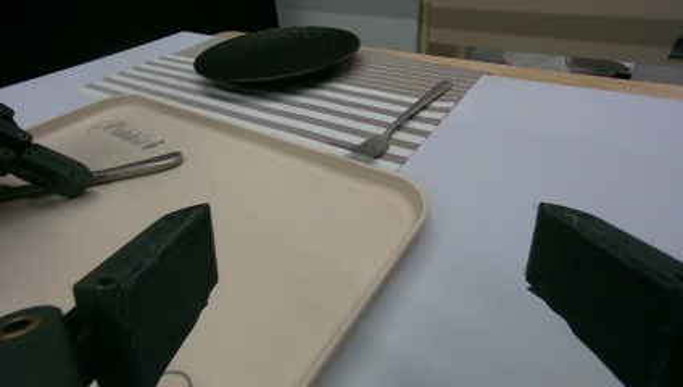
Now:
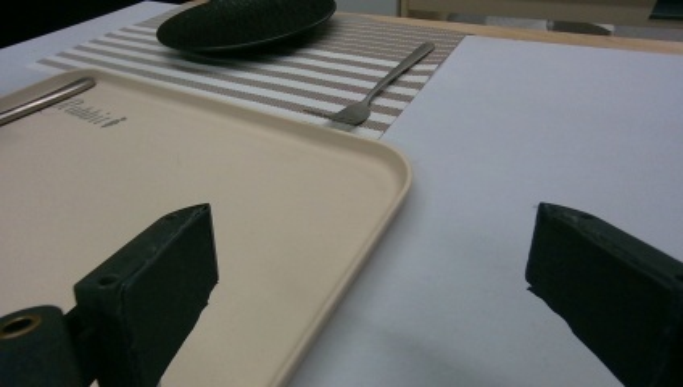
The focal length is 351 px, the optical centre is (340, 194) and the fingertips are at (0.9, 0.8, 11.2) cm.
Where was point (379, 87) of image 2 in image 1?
[398, 122]
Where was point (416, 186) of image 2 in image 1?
[431, 217]
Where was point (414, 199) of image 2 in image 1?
[429, 229]
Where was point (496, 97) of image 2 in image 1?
[510, 135]
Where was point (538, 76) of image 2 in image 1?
[551, 117]
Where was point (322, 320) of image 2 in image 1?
[342, 337]
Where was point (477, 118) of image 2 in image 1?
[491, 155]
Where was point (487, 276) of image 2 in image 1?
[496, 305]
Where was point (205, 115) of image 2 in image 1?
[236, 142]
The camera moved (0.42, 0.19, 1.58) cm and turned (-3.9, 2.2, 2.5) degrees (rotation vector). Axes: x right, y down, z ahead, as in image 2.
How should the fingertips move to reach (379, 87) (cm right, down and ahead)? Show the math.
Match in image 1: (398, 122)
Lens distortion: small
Without the rotation = (398, 122) rotated by (3.9, -2.2, -2.5) degrees = (381, 95)
Parallax in y = 95 − 87 = 8 px, too small to triangulate
Depth by eye ≈ 28.2 cm
Right of the camera = (x − centre x) × depth ÷ focal length = (379 − 340) × 28.2 ÷ 351 = 3.1 cm
Down from the camera = (y − centre y) × depth ÷ focal length = (87 − 194) × 28.2 ÷ 351 = -8.6 cm
From the fingertips = (right, down, depth) − fingertips = (3.1, -8.6, 28.2) − (0.9, 0.8, 11.2) = (2.2, -9.4, 17.0) cm
If I closed now, would that point be between the fingertips? no
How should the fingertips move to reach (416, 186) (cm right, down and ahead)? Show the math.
Match in image 1: (431, 217)
Lens distortion: small
Without the rotation = (431, 217) rotated by (3.9, -2.2, -2.5) degrees = (417, 189)
Parallax in y = 189 − 186 = 3 px, too small to triangulate
Depth by eye ≈ 20.3 cm
Right of the camera = (x − centre x) × depth ÷ focal length = (416 − 340) × 20.3 ÷ 351 = 4.4 cm
Down from the camera = (y − centre y) × depth ÷ focal length = (186 − 194) × 20.3 ÷ 351 = -0.5 cm
From the fingertips = (right, down, depth) − fingertips = (4.4, -0.5, 20.3) − (0.9, 0.8, 11.2) = (3.5, -1.3, 9.1) cm
If I closed now, would that point be between the fingertips? no
